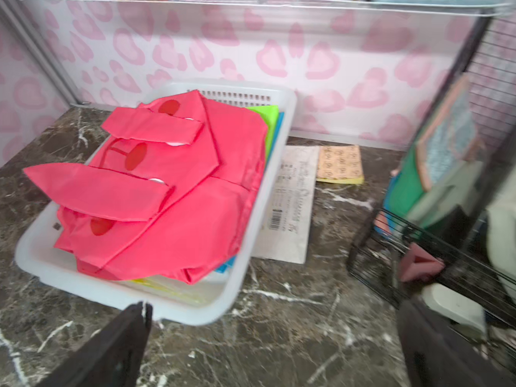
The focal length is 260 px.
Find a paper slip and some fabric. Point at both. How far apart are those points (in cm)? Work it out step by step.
Paper slip: at (281, 243), depth ≈ 36.6 cm
Fabric: at (178, 243), depth ≈ 27.2 cm
Gap across the image ≈ 11.5 cm
Depth gap = 36.6 - 27.2 = 9.4 cm
Distance = √(gap across the image² + depth gap²) = √(11.5² + 9.4²) = 14.9 cm
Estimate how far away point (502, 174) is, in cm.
27.4
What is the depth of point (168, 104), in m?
0.410
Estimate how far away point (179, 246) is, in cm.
27.1
